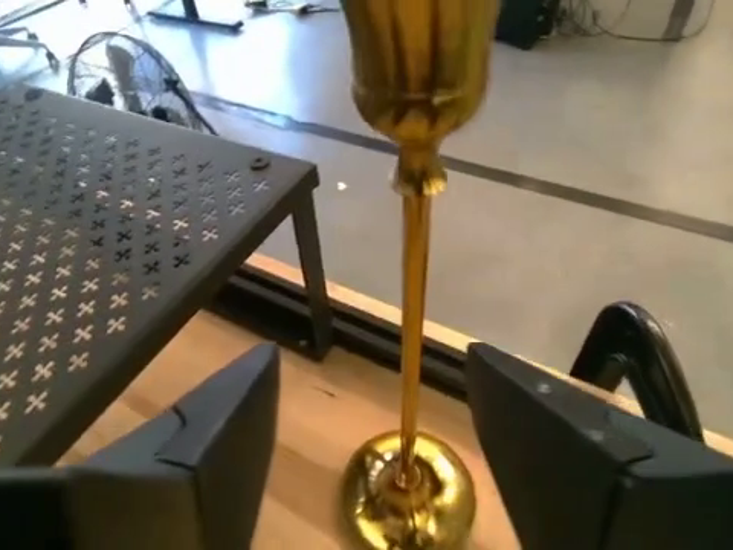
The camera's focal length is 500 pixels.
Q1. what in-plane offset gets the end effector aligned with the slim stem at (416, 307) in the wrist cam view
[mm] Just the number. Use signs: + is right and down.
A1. +9, -6

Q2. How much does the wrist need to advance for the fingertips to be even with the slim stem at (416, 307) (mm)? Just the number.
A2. 15

